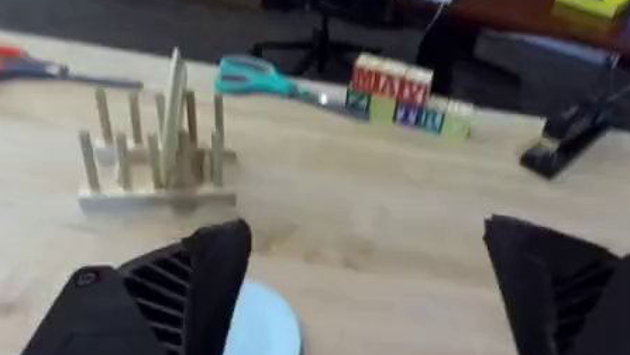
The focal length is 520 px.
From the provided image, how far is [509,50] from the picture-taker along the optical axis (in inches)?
117.61

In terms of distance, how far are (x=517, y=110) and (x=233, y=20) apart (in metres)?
1.665

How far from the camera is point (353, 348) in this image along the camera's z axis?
0.365 metres

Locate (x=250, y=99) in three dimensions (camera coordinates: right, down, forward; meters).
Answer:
(-0.076, -0.094, 0.630)

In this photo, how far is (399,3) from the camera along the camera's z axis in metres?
1.328

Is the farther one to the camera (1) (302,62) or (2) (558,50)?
(2) (558,50)

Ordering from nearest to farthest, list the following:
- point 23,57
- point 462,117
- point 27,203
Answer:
1. point 27,203
2. point 462,117
3. point 23,57

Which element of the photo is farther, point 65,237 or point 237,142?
point 237,142

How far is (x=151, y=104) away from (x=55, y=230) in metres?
0.207

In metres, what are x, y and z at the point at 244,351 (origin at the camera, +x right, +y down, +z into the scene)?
(-0.048, 0.120, 0.356)

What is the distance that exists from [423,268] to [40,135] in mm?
397

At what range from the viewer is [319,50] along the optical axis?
2475 mm

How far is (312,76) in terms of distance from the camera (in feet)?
8.123

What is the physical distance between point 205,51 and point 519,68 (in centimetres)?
169.7

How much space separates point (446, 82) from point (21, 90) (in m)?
1.173

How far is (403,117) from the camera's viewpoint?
60.7 centimetres

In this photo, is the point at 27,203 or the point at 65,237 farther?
the point at 27,203

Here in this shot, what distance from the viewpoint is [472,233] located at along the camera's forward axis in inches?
18.51

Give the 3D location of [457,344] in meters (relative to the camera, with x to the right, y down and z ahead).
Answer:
(0.106, 0.125, 0.373)

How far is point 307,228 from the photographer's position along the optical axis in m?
0.459

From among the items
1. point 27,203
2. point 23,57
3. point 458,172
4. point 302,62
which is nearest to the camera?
point 27,203

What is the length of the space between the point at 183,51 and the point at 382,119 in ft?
7.400

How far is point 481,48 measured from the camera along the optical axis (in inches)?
116.68
